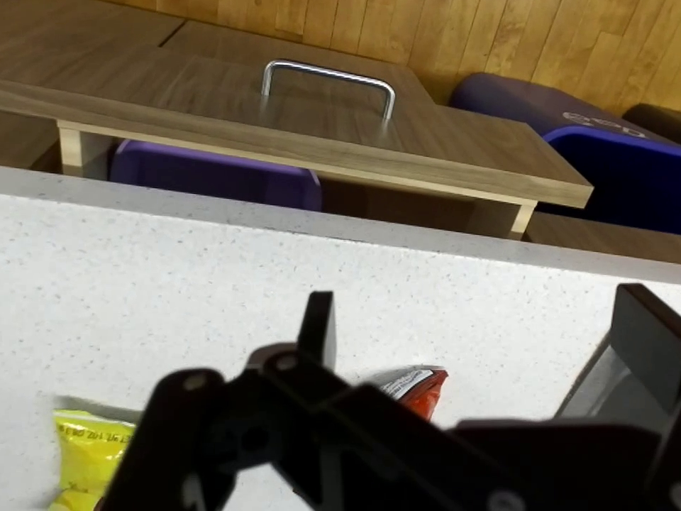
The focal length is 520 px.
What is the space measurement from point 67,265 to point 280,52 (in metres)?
0.646

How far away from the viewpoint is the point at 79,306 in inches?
14.83

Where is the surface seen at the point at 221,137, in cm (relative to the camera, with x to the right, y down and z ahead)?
(-8.3, -8.3, 37.1)

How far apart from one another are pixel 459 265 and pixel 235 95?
215 mm

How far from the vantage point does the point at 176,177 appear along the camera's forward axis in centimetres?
47.1

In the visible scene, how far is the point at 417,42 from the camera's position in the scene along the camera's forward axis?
3.349ft

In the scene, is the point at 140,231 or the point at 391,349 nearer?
the point at 140,231

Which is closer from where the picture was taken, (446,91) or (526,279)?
(526,279)

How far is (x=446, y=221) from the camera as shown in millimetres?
498

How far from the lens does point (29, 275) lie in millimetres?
360

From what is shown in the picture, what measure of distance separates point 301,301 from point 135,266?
116 millimetres

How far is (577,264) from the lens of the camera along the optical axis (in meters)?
0.405

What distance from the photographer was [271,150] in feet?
1.238

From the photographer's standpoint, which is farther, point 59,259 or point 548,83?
point 548,83

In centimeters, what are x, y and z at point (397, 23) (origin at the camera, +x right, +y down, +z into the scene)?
(11.1, -44.9, 100.2)

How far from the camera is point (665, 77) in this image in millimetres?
1072

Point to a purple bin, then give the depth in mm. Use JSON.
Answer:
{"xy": [223, 169], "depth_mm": 478}

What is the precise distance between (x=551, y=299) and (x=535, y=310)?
0.016 metres
